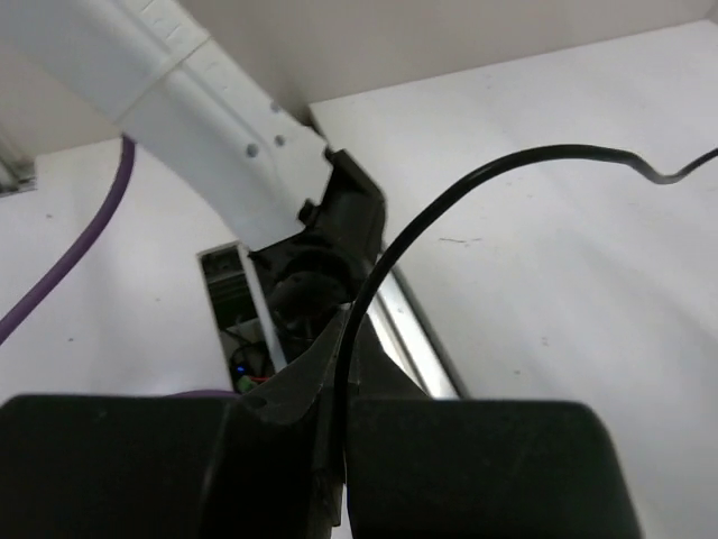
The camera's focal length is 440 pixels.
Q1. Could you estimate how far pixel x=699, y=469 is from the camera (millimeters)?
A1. About 316 mm.

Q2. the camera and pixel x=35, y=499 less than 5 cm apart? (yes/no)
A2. Yes.

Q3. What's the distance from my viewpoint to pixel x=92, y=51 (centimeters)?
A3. About 18.0 cm.

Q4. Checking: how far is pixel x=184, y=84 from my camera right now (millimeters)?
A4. About 194 mm.

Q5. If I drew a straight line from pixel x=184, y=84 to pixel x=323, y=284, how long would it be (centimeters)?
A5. About 12.8 cm.

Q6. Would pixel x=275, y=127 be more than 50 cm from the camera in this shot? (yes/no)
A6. No.

